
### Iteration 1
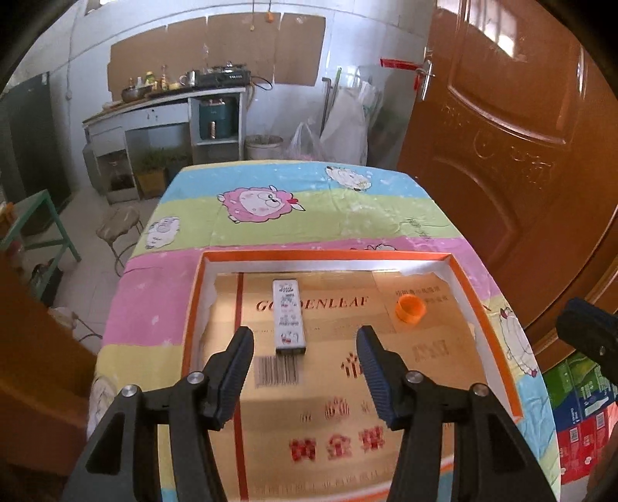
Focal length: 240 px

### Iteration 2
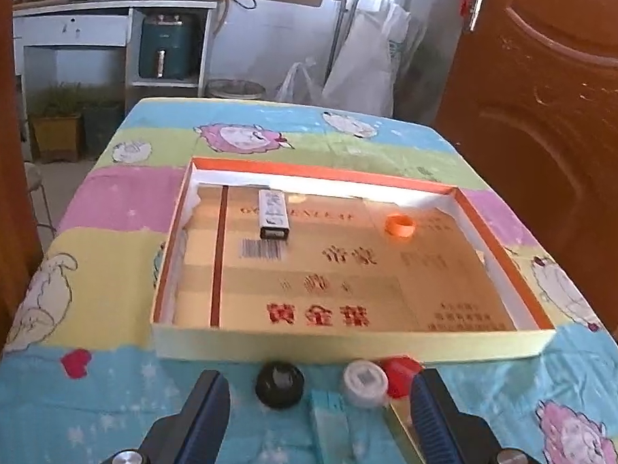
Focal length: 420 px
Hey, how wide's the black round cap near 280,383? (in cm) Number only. 3.0
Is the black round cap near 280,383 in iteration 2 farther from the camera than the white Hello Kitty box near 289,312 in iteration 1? yes
